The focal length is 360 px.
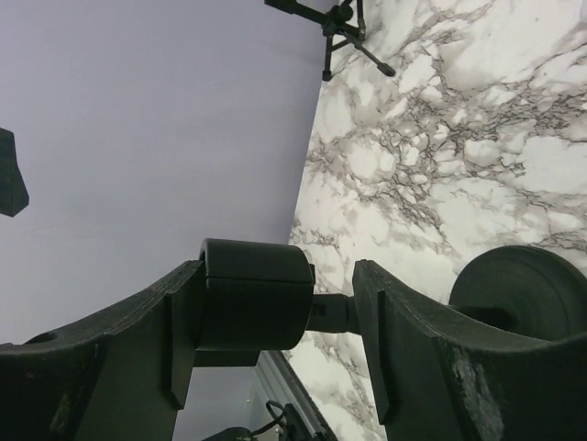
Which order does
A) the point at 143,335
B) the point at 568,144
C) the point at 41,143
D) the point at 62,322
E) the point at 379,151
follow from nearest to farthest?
the point at 143,335 → the point at 568,144 → the point at 379,151 → the point at 41,143 → the point at 62,322

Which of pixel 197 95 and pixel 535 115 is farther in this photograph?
pixel 197 95

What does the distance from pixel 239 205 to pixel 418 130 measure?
387mm

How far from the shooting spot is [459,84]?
1.146 feet

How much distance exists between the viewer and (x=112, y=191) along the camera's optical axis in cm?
60.7

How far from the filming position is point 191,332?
0.409 ft

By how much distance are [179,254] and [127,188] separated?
0.147 m

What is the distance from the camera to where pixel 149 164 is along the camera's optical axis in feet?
2.035

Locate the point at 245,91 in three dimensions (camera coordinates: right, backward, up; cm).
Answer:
(-9.2, -65.3, 23.8)

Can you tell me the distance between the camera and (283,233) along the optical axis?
2.384ft

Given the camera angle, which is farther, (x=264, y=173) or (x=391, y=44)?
(x=264, y=173)

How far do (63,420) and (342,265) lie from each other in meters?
0.451

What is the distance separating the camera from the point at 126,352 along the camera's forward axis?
0.078 m

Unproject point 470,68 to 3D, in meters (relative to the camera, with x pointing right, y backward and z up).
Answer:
(0.165, -0.339, 0.146)

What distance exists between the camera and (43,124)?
1.823 ft

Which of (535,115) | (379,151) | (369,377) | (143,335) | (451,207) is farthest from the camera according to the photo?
(379,151)

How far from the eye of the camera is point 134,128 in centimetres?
60.1

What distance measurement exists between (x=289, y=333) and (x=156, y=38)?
24.09 inches

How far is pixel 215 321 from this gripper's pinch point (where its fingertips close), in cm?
3.4

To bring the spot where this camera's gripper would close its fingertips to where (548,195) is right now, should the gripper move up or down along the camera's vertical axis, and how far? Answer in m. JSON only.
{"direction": "up", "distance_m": 0.039}

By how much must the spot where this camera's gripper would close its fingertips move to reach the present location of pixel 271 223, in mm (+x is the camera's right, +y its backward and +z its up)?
(-41, -566, 17)

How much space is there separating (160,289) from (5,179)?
238mm

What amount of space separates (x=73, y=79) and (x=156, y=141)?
5.87 inches

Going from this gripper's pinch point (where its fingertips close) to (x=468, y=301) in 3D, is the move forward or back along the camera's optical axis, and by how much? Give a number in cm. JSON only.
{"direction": "forward", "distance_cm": 13.7}

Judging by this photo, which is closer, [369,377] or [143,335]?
[143,335]

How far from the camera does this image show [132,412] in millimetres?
81

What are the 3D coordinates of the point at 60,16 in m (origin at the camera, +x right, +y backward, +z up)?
(-0.356, -0.538, 0.310)
